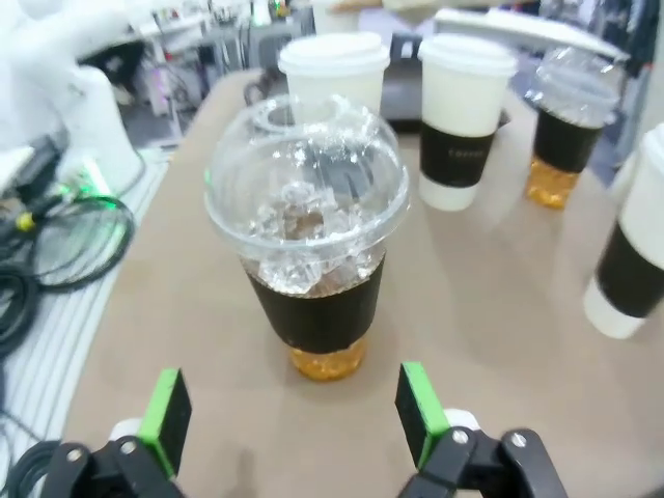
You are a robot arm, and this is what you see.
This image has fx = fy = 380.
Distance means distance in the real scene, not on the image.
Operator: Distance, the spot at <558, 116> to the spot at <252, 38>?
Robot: 216.6 centimetres
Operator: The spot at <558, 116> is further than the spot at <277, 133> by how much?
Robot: 16.2 centimetres
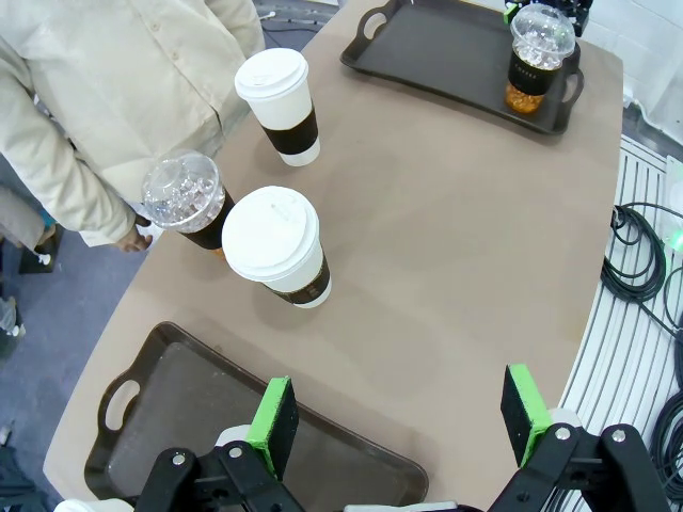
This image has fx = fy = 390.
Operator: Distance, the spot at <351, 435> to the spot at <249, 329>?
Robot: 17.9 centimetres
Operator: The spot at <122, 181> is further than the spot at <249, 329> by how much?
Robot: 10.7 centimetres
